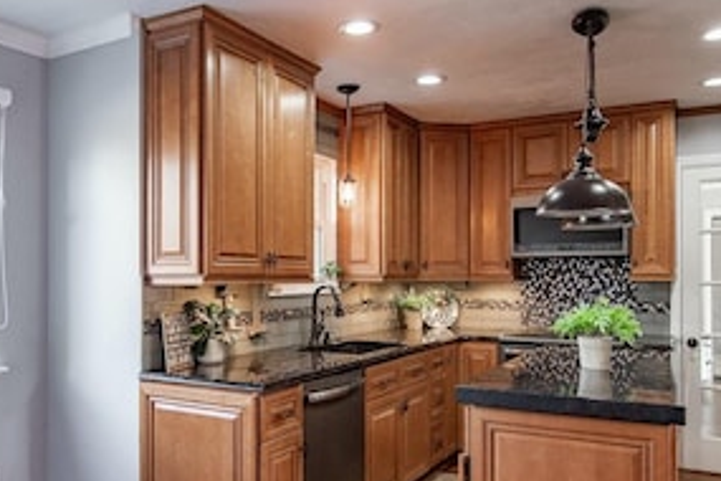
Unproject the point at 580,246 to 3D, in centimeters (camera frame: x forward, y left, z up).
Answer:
(483, -146, -6)

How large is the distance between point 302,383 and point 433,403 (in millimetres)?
1794

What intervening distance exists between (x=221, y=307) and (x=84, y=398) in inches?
30.4

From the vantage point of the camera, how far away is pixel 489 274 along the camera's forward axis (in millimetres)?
5182

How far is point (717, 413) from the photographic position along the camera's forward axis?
189 inches

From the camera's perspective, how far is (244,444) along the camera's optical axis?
267cm

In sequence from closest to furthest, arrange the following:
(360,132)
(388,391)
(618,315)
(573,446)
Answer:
(573,446) < (618,315) < (388,391) < (360,132)

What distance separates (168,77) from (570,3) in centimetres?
172

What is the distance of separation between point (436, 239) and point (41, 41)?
10.2 ft

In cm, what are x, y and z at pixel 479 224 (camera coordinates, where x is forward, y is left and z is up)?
(525, -85, 11)

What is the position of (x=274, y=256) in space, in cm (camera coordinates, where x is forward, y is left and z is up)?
(327, 44, -9)

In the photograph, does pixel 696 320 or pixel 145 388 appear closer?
pixel 145 388

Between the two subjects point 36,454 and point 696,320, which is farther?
point 696,320

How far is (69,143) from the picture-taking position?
3.12 m

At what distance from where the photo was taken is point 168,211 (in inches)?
114

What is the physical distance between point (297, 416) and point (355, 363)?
567 mm

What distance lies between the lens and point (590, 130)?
315 centimetres

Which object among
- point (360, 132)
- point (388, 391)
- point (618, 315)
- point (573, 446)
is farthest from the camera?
point (360, 132)

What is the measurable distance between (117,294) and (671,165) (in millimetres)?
3649

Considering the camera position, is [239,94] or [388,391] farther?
[388,391]

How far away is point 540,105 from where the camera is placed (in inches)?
187

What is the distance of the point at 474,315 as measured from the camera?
18.2 ft

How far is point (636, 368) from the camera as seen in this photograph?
2.96 meters
